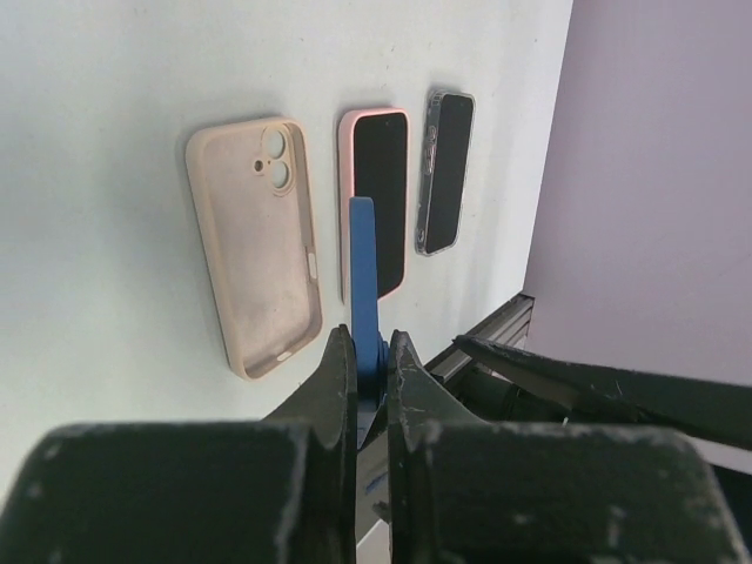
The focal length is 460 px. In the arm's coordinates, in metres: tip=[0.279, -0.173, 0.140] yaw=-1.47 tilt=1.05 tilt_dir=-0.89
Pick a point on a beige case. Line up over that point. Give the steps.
Beige case: pixel (254, 220)
Where the gripper would land: (148, 264)
Gap right in the picture ≈ 0.066 m
Gap up in the picture ≈ 0.007 m
Picture right, in the arm's axes = (cos(yaw), sin(yaw)) = (cos(-1.47), sin(-1.47)) = (0.101, -0.995)
Picture up, in the arm's axes = (-sin(yaw), cos(yaw)) = (0.995, 0.101)
Move = gap right × picture right + gap up × picture up = 0.066 × (0.101, -0.995) + 0.007 × (0.995, 0.101) = (0.014, -0.065) m
New position = tip + move = (0.279, -0.173) + (0.014, -0.065) = (0.293, -0.238) m
Length of the move = √(0.014² + (-0.065)²) = 0.066 m
Lined up to begin with (within 0.02 m)? 0.066 ≥ 0.02, so no
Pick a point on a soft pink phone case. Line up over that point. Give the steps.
Soft pink phone case: pixel (346, 138)
Where the gripper would land: (148, 264)
Gap right in the picture ≈ 0.145 m
Gap up in the picture ≈ 0.048 m
Picture right, in the arm's axes = (cos(yaw), sin(yaw)) = (cos(-1.47), sin(-1.47)) = (0.101, -0.995)
Picture up, in the arm's axes = (-sin(yaw), cos(yaw)) = (0.995, 0.101)
Move = gap right × picture right + gap up × picture up = 0.145 × (0.101, -0.995) + 0.048 × (0.995, 0.101) = (0.062, -0.139) m
New position = tip + move = (0.279, -0.173) + (0.062, -0.139) = (0.341, -0.312) m
Length of the move = √(0.062² + (-0.139)²) = 0.152 m
Lined up to begin with (within 0.02 m)? 0.152 ≥ 0.02, so no
